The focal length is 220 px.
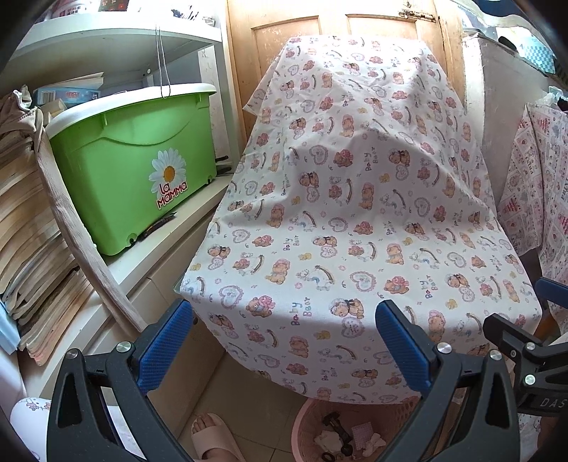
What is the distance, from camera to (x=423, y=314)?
194 mm

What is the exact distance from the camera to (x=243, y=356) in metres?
0.295

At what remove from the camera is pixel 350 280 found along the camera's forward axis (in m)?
0.259

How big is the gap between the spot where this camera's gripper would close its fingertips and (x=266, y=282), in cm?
14.6

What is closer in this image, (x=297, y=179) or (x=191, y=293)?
(x=191, y=293)

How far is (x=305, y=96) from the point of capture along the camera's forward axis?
1.264 ft

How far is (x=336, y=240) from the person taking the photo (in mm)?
331

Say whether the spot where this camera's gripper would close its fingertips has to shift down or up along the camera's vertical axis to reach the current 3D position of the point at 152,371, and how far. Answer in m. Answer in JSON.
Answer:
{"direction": "down", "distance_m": 0.017}

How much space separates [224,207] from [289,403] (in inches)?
20.59

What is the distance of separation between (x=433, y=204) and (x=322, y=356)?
1.041 feet

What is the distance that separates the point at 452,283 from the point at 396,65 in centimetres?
46.5

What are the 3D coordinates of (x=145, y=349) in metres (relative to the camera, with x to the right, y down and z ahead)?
(-0.053, 0.043, 0.064)

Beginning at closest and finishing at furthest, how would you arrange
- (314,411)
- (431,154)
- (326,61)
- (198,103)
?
(431,154) → (314,411) → (326,61) → (198,103)

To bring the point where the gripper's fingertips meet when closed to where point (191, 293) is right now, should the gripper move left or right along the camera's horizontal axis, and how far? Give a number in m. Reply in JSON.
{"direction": "left", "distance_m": 0.123}

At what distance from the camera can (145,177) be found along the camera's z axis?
1.118 feet

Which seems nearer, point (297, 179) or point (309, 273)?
point (309, 273)

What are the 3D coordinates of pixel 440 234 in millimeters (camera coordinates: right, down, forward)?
(275, -4, 308)

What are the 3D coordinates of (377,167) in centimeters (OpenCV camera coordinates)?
(15.7, -11.6, 32.4)

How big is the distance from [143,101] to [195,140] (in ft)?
0.640

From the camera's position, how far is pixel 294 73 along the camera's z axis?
1.317ft

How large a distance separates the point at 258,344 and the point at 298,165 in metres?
0.300

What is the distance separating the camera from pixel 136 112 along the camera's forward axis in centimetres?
27.1

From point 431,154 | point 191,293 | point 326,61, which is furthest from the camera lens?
point 326,61

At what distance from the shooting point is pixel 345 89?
329 millimetres

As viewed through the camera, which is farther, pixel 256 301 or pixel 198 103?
pixel 198 103

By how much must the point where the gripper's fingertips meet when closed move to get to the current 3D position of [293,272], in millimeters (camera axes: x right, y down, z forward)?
(15, 12, 154)

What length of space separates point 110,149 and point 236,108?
37.9 cm
